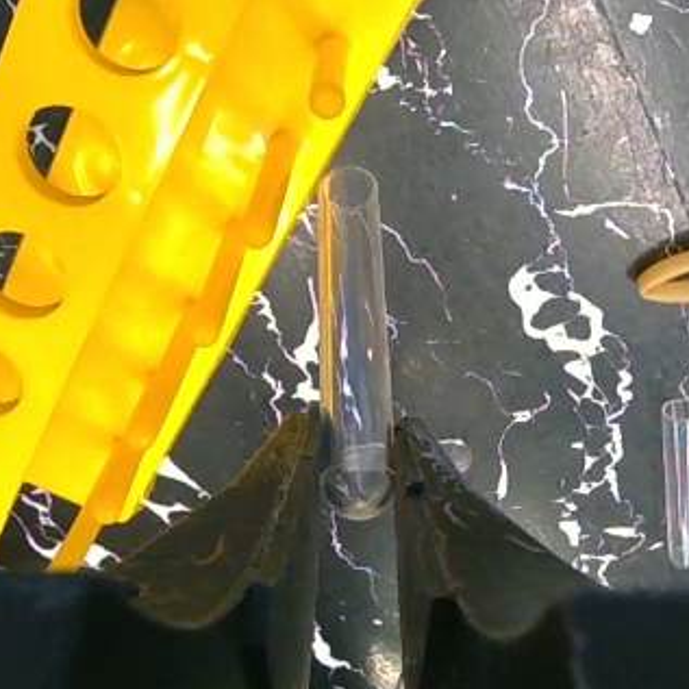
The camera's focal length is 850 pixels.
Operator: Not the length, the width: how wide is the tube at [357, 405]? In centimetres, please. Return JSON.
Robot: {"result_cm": 1.2}
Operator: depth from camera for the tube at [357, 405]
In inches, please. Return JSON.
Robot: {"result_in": 5.6}
